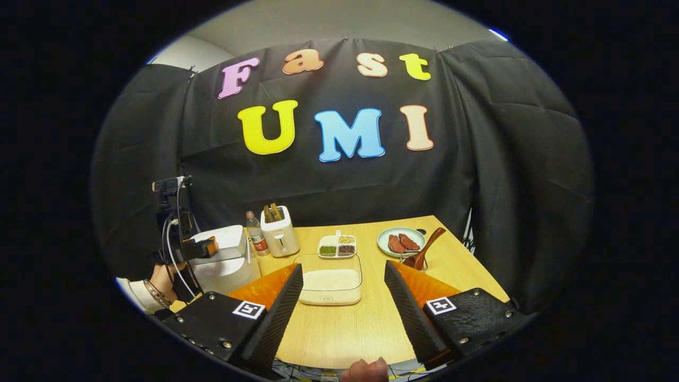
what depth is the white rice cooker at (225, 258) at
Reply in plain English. It's 36.5 centimeters away.
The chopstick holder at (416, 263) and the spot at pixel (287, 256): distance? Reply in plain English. Approximately 49.1 centimeters.
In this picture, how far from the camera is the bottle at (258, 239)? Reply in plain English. The bottle at (258, 239) sits about 59.6 centimeters away.
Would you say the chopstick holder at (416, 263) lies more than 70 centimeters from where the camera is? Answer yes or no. No.
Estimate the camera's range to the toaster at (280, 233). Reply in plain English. 58.7 centimeters.
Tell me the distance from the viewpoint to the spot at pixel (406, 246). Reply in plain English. Close to 60.3 centimeters.
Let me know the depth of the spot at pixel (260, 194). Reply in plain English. Close to 85.9 centimeters.
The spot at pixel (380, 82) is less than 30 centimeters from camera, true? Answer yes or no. No.
